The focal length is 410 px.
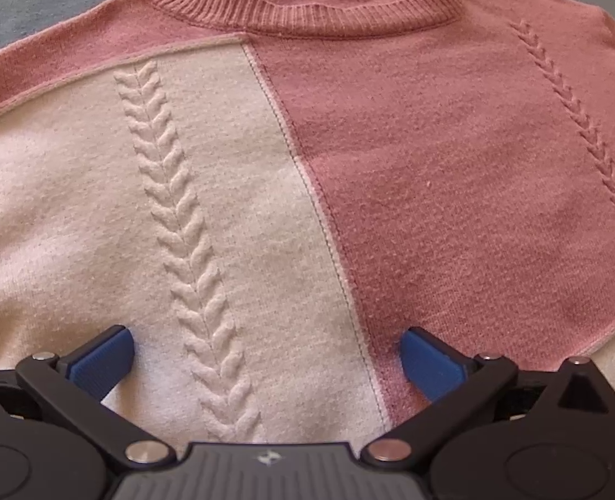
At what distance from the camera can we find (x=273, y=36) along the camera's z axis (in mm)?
190

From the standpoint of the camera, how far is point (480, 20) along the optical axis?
0.216 meters

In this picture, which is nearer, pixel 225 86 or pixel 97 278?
pixel 97 278

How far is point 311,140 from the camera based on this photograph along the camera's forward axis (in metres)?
0.171

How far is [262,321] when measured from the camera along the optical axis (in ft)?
0.471

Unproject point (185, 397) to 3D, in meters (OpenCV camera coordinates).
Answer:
(-0.041, 0.051, 0.132)

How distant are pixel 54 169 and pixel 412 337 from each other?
15.7 cm

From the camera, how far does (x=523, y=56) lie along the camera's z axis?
0.698 ft

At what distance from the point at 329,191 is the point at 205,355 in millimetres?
78

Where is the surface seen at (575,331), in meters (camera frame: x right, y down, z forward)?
(0.124, 0.038, 0.159)

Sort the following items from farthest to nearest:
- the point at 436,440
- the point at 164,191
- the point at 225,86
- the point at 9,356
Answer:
the point at 225,86 > the point at 164,191 > the point at 9,356 > the point at 436,440

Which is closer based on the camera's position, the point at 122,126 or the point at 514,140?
the point at 122,126

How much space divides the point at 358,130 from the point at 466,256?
71 millimetres

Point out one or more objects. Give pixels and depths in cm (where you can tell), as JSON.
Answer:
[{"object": "cable-knit rib", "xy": [185, 220]}, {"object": "pink-and-cream sweater", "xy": [218, 201], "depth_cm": 15.7}]

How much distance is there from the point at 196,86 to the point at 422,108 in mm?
107

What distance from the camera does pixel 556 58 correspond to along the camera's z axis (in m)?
0.220

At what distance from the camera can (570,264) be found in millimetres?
167

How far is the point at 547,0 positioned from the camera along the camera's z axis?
0.804 feet
